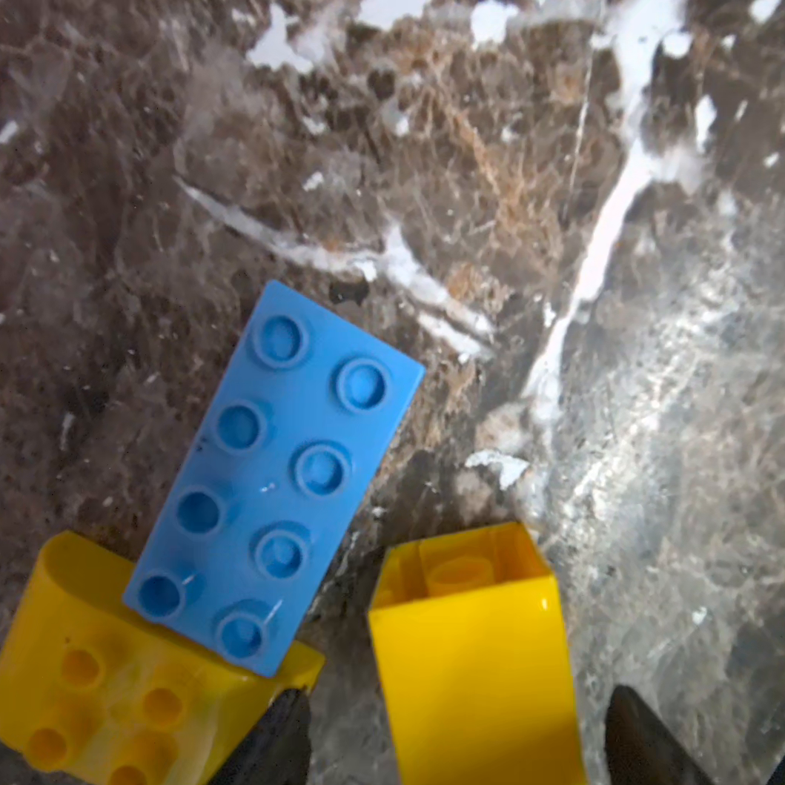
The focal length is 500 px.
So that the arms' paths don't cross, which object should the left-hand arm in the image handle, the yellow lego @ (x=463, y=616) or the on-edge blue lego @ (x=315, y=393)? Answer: the on-edge blue lego
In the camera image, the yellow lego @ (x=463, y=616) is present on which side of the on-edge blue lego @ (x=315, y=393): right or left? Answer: right
